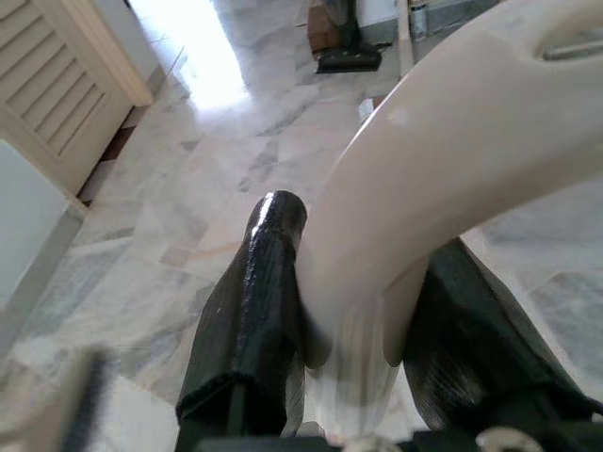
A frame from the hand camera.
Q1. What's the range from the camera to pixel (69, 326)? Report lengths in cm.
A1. 104.6

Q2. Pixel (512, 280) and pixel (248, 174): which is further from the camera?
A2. pixel (248, 174)

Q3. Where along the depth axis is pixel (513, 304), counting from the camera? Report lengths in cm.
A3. 6.6

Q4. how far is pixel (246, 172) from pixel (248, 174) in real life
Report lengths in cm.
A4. 1.2

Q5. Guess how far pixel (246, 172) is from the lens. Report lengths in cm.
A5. 124.3

